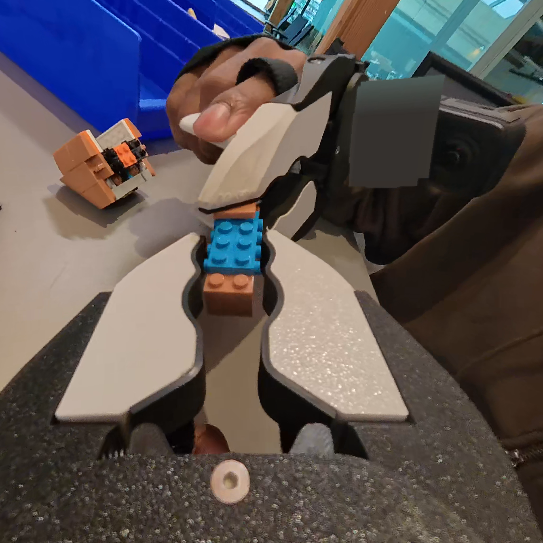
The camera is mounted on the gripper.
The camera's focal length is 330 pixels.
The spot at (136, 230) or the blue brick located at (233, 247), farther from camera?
The spot at (136, 230).
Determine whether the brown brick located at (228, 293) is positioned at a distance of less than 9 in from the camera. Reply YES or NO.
YES.
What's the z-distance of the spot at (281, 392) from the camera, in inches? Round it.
Roughly 3 in.
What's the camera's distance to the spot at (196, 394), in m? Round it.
Roughly 0.07 m.
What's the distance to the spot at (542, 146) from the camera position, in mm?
Roughly 311 mm.
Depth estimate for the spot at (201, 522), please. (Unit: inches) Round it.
Roughly 2 in.
